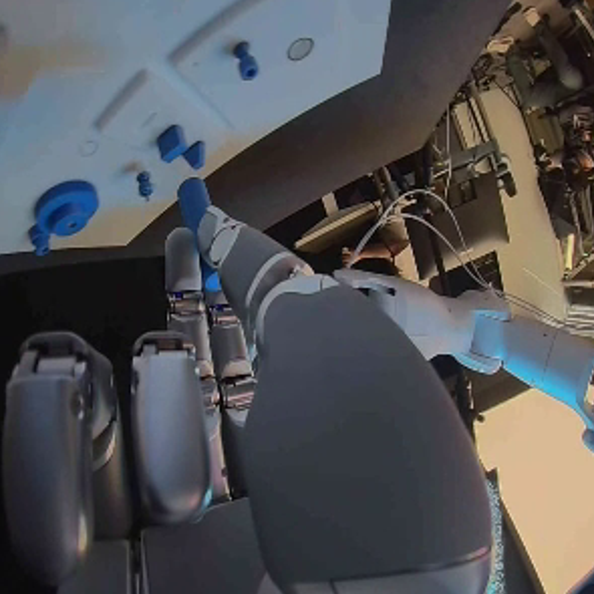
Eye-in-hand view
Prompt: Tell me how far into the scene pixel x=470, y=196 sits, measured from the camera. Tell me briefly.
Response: Close to 52.0in.

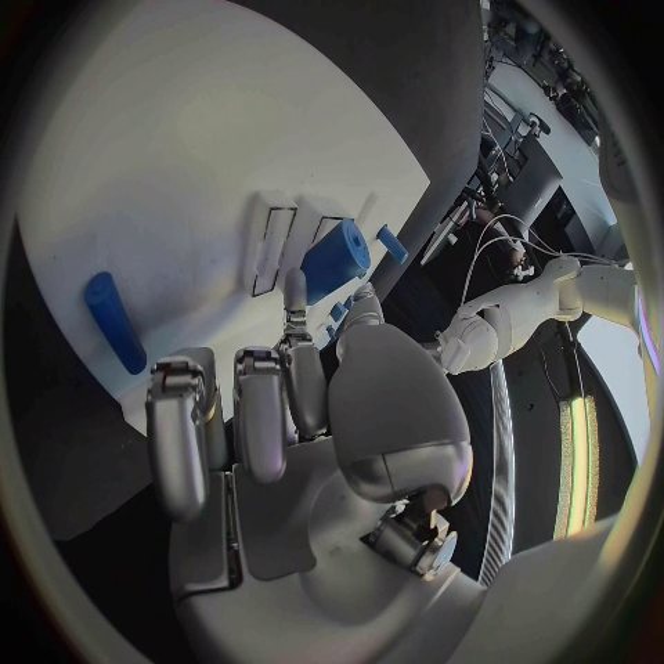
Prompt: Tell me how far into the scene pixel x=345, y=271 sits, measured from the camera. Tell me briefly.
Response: Close to 4.3in.

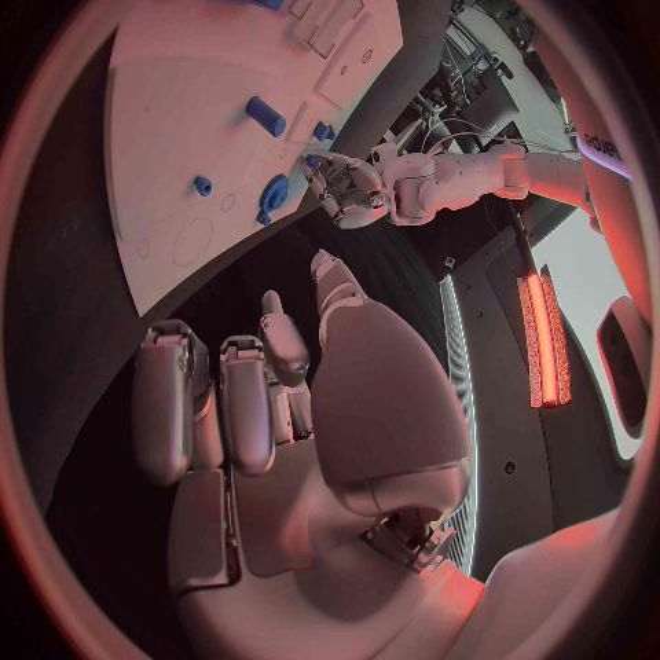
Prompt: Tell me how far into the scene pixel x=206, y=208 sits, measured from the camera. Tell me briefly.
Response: Close to 6.8in.

